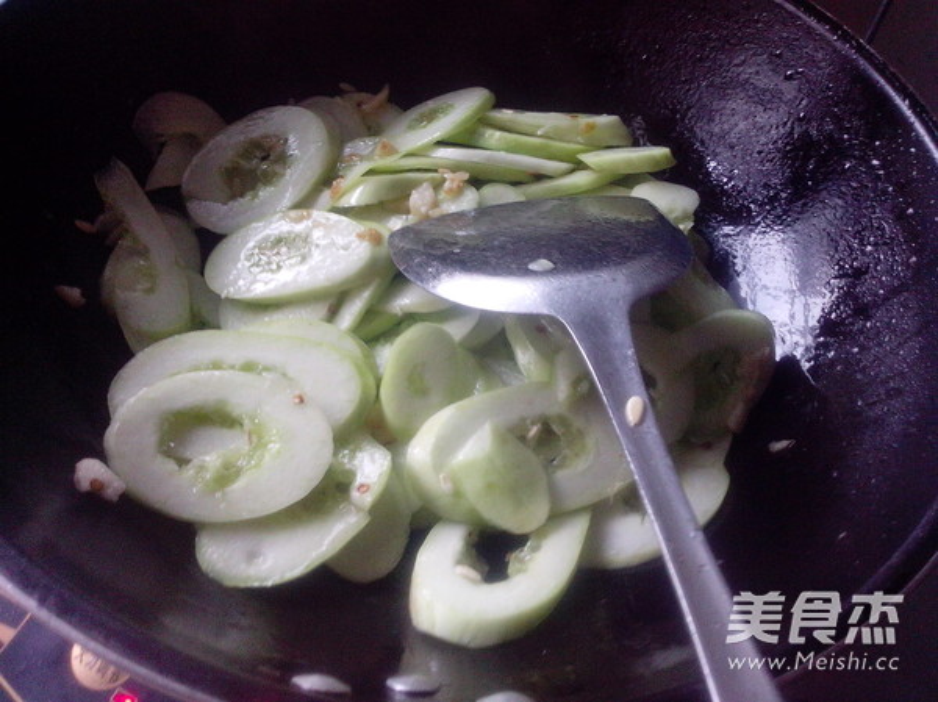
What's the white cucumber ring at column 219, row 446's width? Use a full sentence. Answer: To grasp the white cucumber ring at column 219, row 446, the gripper must open about 0.043 meters.
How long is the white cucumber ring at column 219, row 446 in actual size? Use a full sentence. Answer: Physically, the white cucumber ring at column 219, row 446 is about 0.065 meters in length.
